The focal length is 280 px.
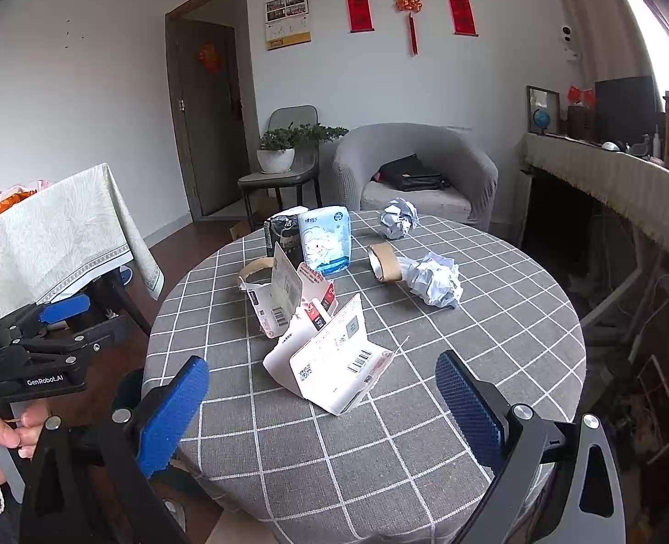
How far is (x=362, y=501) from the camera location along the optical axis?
0.115 meters

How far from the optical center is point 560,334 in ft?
0.655

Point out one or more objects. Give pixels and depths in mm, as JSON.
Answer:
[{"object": "round table", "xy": [483, 345], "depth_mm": 209}, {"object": "torn white box", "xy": [332, 368], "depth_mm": 193}, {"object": "red-and-white carton", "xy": [291, 295], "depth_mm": 244}, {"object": "tissue pack", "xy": [326, 240], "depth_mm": 312}, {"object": "grey armchair", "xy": [414, 162], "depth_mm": 1397}]

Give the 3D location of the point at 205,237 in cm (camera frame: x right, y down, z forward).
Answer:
(-97.3, -26.3, 195.8)

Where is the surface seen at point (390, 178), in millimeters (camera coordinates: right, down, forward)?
(278, -462, 1323)

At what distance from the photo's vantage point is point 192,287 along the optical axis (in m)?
0.320

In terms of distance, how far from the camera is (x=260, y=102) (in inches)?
64.44

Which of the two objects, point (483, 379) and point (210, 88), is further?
point (210, 88)

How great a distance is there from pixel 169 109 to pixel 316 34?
140.1cm

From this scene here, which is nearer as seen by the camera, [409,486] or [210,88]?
[409,486]

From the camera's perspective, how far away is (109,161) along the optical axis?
142.0 centimetres

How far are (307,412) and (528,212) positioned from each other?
1.559m

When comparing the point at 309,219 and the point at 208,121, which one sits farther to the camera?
the point at 208,121

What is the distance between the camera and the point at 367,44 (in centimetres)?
126.5

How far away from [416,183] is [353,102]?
726mm

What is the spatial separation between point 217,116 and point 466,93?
7.277 ft

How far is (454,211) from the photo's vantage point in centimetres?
107.8

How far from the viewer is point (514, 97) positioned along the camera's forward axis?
1.154m
